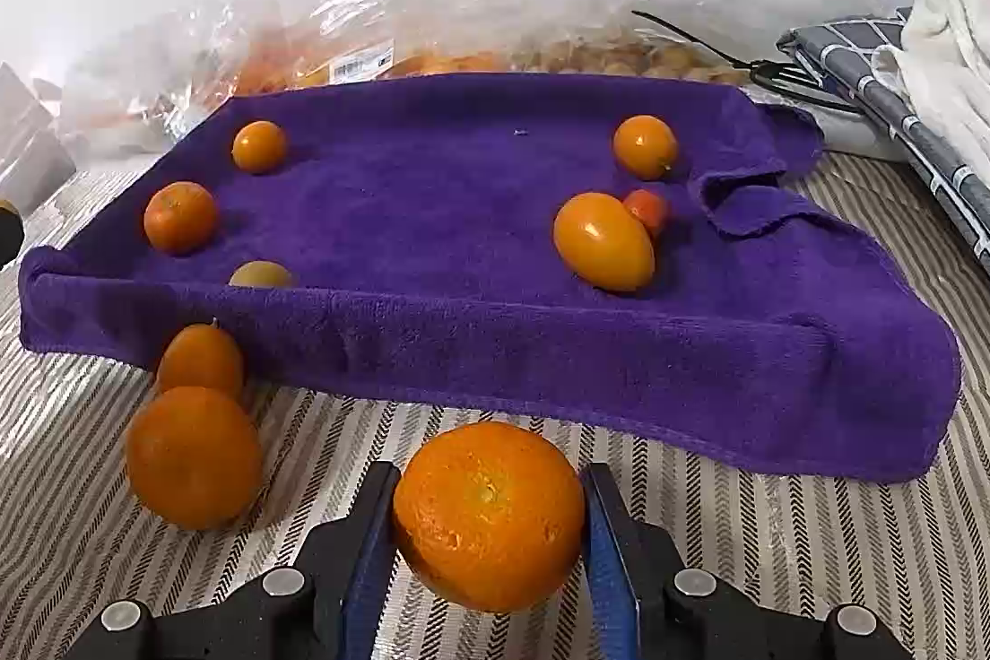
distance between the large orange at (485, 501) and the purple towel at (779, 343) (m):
0.09
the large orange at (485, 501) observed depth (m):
0.10
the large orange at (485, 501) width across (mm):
37
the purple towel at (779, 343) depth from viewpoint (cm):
13
